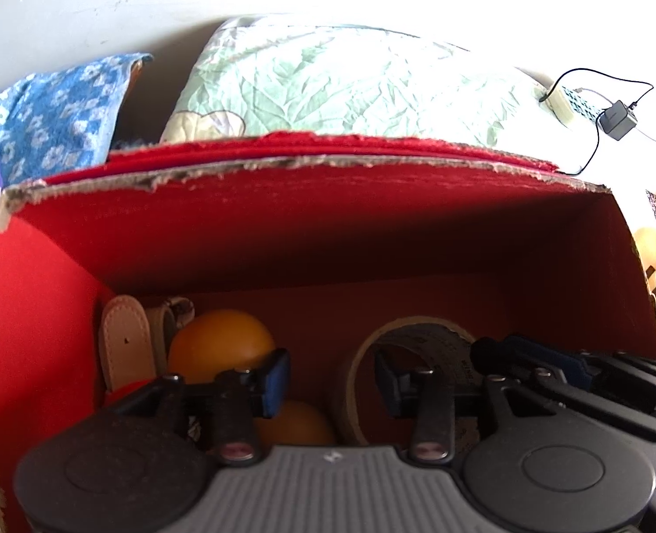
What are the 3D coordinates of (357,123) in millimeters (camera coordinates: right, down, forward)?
(27, -135, 289)

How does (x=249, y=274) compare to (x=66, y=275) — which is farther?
(x=249, y=274)

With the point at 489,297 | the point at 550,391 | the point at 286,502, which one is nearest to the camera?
the point at 286,502

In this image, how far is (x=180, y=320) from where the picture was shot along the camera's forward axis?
0.18m

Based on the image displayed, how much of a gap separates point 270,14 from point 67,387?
0.47 meters

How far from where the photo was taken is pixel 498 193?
0.13 metres

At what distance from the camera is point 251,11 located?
1.128 ft

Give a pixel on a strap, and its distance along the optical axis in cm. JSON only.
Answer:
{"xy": [124, 340], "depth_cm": 14.1}

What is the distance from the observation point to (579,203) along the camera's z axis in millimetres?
141

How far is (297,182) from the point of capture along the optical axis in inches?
4.23

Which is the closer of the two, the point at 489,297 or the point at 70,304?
the point at 70,304

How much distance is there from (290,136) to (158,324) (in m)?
0.12

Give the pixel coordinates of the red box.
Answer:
(45, 318)

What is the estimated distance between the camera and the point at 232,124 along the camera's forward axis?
0.866 feet

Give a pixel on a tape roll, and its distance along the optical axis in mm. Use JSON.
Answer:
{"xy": [419, 340], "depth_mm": 177}

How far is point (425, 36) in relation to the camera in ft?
1.26

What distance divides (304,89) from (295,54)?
0.234 ft

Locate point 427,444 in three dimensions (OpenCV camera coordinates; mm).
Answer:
(21, 38, 60)

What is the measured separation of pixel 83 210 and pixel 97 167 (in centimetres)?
2.0

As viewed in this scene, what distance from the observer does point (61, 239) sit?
0.11m
